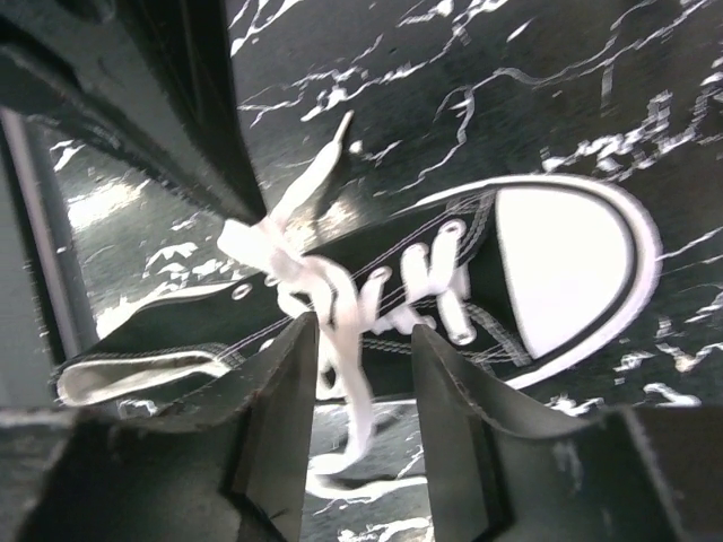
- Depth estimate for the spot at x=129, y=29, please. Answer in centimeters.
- It's 8.1 cm away.
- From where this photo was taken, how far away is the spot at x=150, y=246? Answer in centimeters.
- The depth is 27.0 cm.
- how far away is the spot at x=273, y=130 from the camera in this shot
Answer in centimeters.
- It's roughly 24.7 cm from the lens.
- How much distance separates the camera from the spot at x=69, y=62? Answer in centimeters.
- Roughly 8.4 cm from the viewpoint.
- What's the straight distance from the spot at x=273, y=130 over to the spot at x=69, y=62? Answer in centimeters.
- Straight line: 16.8 cm.
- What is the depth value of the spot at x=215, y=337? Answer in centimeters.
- It's about 19.1 cm away.
